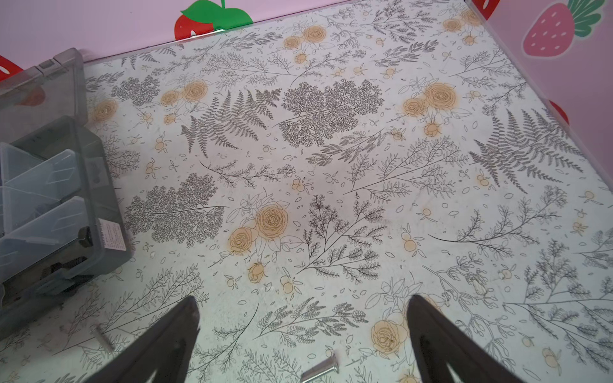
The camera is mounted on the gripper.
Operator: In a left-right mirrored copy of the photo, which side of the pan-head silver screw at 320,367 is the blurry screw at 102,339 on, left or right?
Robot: right
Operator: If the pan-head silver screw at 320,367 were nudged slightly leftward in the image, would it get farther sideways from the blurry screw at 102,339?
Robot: no
